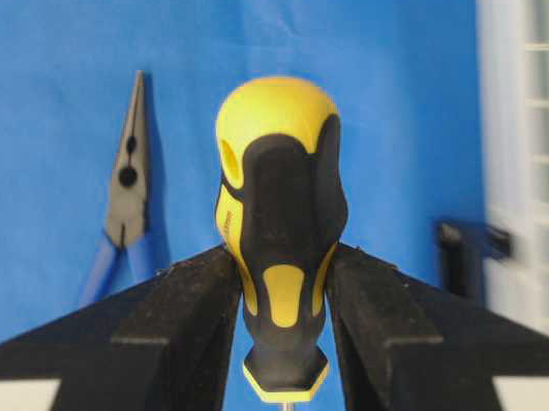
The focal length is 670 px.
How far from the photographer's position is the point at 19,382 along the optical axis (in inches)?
3.13

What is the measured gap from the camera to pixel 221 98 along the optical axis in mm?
310

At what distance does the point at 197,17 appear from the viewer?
30.9 centimetres

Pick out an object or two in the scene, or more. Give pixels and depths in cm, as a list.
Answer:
- screwdriver (279, 209): 11.5 cm

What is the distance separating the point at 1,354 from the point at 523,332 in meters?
0.070

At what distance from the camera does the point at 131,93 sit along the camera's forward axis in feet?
1.030

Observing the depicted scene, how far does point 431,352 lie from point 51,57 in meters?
0.278

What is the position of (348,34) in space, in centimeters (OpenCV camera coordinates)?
(3.3, -7.7, 30.3)

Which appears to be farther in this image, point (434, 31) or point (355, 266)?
point (434, 31)

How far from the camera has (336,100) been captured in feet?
1.001

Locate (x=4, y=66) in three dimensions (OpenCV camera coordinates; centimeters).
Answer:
(-12.7, -6.5, 32.0)

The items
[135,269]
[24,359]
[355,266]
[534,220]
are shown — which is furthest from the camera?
[135,269]

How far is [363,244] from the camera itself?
12.08 inches

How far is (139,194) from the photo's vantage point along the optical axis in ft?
1.011

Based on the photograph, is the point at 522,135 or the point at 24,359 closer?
the point at 24,359

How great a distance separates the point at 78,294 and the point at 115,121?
0.279 ft

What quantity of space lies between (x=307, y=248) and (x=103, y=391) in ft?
0.169

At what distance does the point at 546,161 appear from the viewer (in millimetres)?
295
